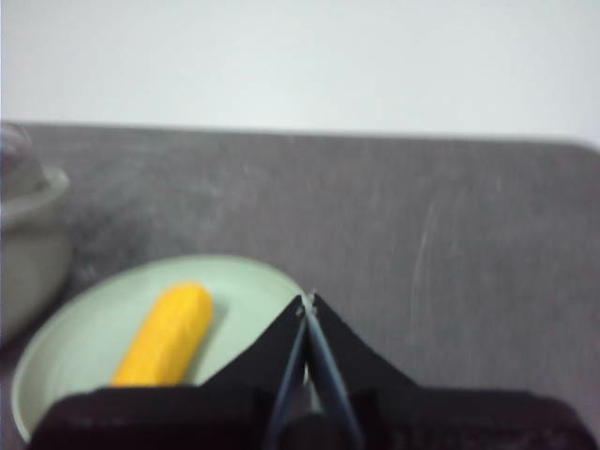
- Which sits in front relative to the camera, pixel 404,164 or the plate at 74,347?
= plate at 74,347
- From the camera's point of view, is pixel 415,96 more than 50 inches away? True or false?
= False.
- What's the distance from my viewpoint to pixel 276,112, in inches? Digits only.
= 31.5
- Between pixel 314,66 and pixel 167,344, which is further from where the shot was taken?
= pixel 314,66
